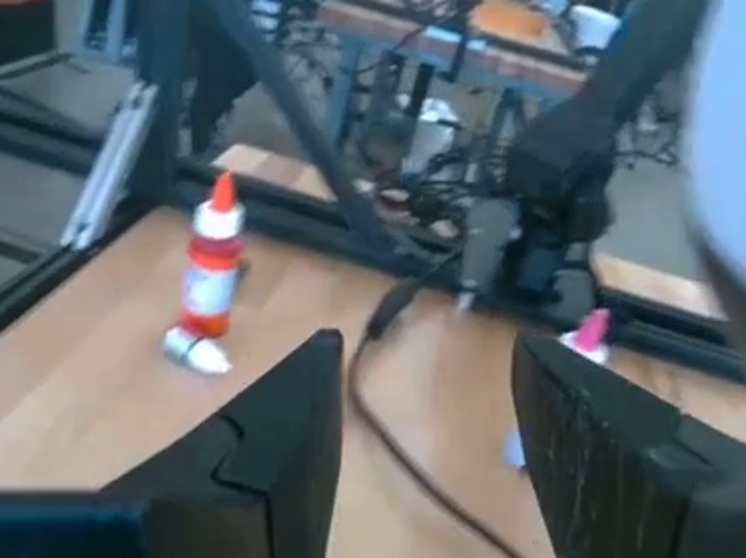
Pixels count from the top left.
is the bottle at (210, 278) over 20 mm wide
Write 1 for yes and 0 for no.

1

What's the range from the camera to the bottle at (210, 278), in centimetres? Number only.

42.6

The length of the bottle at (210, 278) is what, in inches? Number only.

4.4

